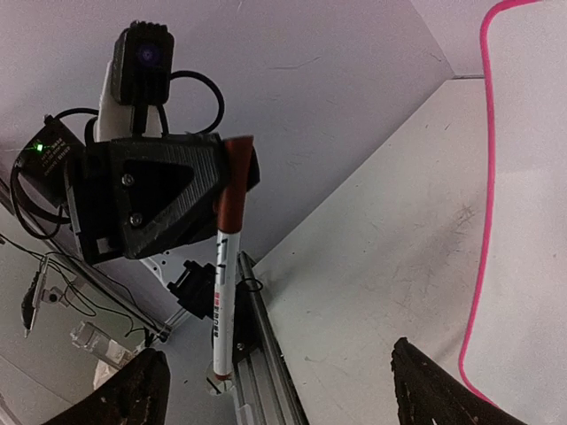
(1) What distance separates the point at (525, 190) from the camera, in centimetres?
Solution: It's 14.6 centimetres away.
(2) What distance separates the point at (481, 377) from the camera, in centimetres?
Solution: It's 18.9 centimetres away.
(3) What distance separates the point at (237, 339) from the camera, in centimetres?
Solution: It's 49.9 centimetres away.
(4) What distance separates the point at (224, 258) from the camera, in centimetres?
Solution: It's 13.3 centimetres away.
